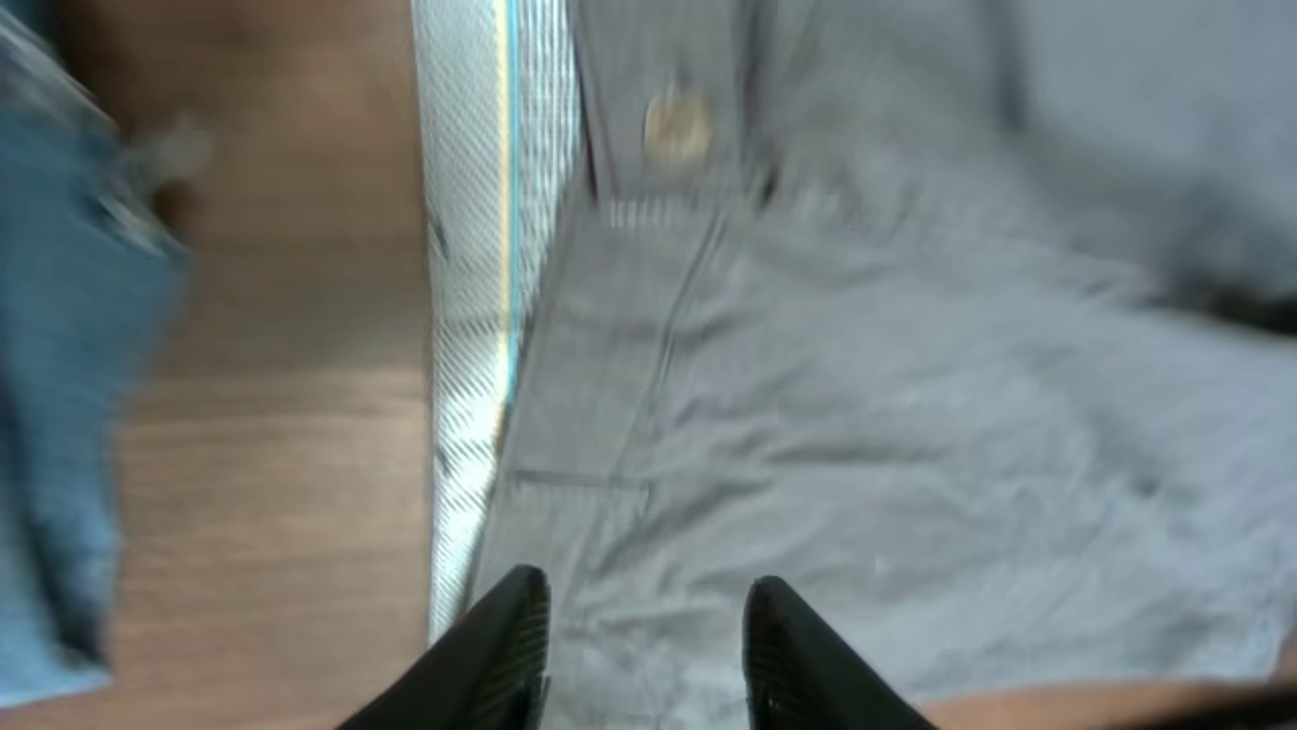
(1) Width across the button, please. Roughly is fine.
Solution: ~0.02 m
(2) Which of the grey cloth @ (906, 386) and the button is the camera farther from?
Solution: The grey cloth
